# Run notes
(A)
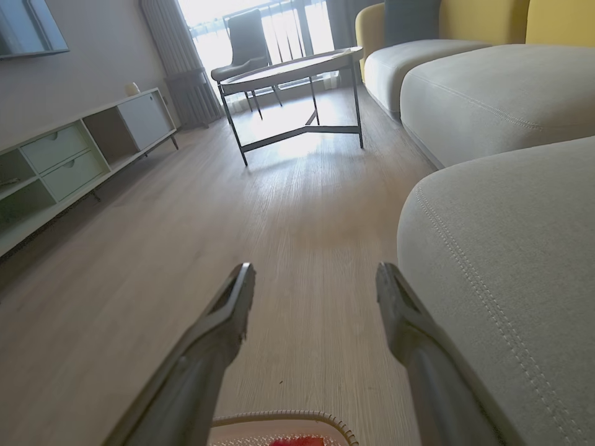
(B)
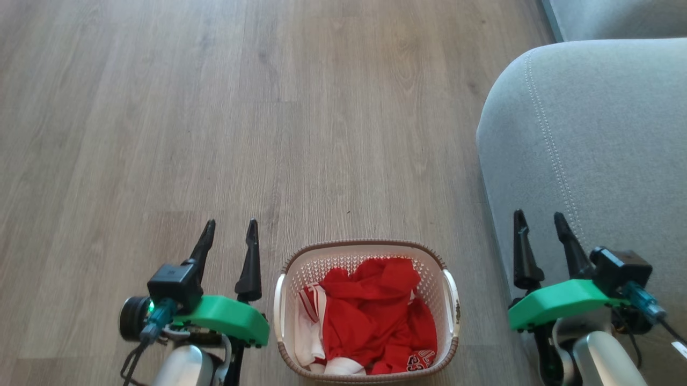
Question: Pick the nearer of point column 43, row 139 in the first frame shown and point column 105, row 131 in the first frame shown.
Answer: point column 43, row 139 in the first frame shown

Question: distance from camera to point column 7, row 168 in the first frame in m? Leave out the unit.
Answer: 1.40

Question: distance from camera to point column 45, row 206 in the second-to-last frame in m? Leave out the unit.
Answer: 1.48

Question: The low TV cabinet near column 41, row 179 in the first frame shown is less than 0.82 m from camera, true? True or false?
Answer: false

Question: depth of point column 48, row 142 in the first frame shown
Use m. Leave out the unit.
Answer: 1.50

